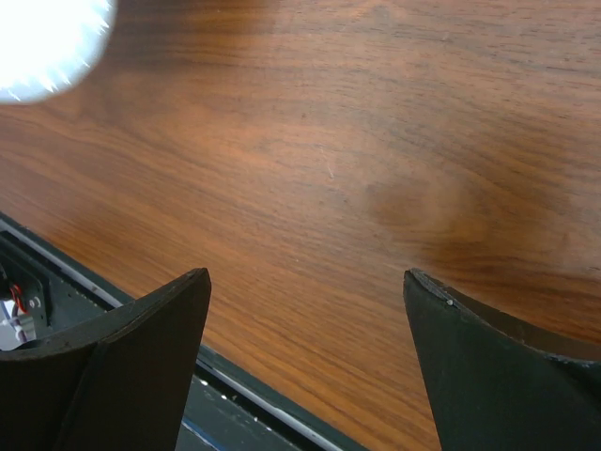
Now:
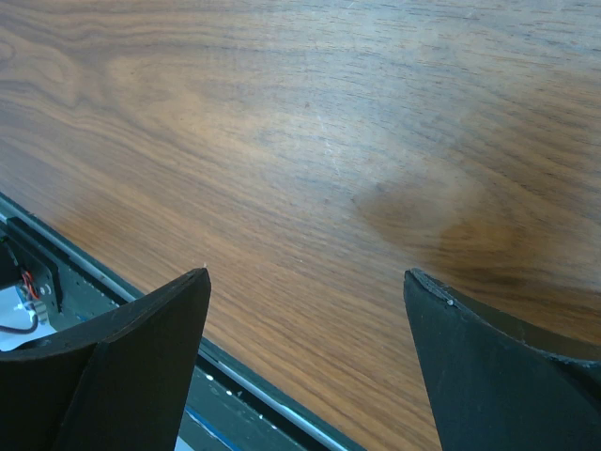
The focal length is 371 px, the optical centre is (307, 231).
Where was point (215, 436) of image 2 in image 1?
[209, 443]
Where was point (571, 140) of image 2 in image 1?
[533, 142]
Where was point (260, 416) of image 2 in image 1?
[255, 419]
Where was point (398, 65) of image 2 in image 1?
[385, 80]
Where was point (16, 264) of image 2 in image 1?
[5, 278]
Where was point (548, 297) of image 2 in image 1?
[521, 282]
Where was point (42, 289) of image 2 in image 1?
[32, 302]
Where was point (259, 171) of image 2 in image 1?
[258, 177]
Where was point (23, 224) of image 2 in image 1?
[13, 237]
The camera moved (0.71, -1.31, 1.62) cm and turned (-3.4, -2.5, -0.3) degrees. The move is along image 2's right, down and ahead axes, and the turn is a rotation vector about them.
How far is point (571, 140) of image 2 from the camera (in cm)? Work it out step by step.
Match in image 1: (533, 142)
Lens distortion: small
With the camera's turn undone = (533, 142) rotated by (3.4, 2.5, 0.3) degrees = (560, 117)
Disparity in y = 117 - 140 = -23 px
Pixels from centre = 117 - 231 = -114 px
Depth = (focal length * move down - pixels from centre * move ahead) / disparity = (371 * (-1.31) - (-114) * 1.62) / (-23) = (-486.01 - (-184.68)) / (-23) = -301.33 / (-23) = 13.1 cm
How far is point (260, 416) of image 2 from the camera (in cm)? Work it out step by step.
Match in image 1: (255, 419)
Lens distortion: small
With the camera's turn undone = (255, 419) rotated by (3.4, 2.5, 0.3) degrees = (272, 391)
Disparity in y = 391 - 416 = -25 px
Pixels from centre = 391 - 231 = 160 px
Depth = (focal length * move down - pixels from centre * move ahead) / disparity = (371 * (-1.31) - 160 * 1.62) / (-25) = (-486.01 - 259.2) / (-25) = -745.21 / (-25) = 29.8 cm
